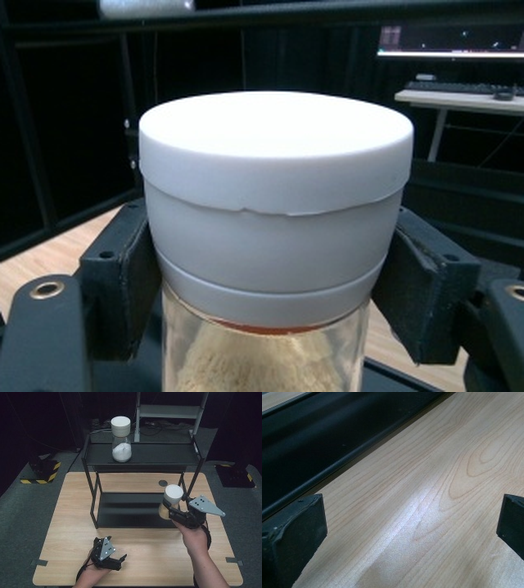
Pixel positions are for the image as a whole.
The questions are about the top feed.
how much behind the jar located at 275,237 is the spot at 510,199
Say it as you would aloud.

Six inches

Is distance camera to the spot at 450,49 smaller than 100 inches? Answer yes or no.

Yes

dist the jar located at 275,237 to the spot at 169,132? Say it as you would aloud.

One inch

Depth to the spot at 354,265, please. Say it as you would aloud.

Three inches

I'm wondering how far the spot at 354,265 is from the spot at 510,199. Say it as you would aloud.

Seven inches

